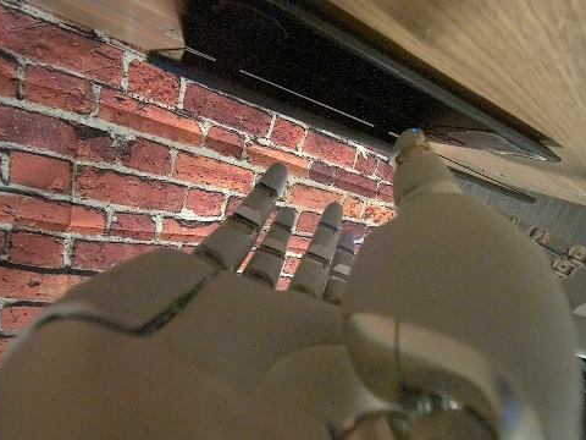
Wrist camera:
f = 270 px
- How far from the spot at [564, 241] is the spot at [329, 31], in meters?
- Estimated: 0.383 metres.
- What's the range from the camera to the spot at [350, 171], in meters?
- Close to 0.841 metres.
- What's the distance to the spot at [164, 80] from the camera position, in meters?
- Depth: 0.569 metres.
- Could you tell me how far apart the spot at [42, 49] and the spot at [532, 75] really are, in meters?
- I get 0.668 metres.
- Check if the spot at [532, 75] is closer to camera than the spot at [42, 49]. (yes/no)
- yes
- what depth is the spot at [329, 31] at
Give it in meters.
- That's 0.128 metres.
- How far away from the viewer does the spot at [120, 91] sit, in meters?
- Looks like 0.553 metres.
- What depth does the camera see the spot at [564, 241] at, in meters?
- 0.305 metres or so.
